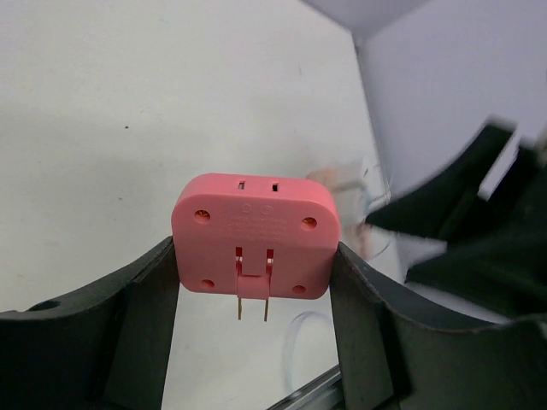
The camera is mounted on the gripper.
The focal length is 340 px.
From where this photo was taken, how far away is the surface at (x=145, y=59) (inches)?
16.0 inches
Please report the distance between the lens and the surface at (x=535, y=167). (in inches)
9.1 inches
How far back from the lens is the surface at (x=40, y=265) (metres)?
0.293 metres
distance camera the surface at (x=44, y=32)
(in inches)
13.1 inches
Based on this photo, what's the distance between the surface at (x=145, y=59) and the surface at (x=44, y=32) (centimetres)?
10.5 centimetres
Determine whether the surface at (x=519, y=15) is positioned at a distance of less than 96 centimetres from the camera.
Yes
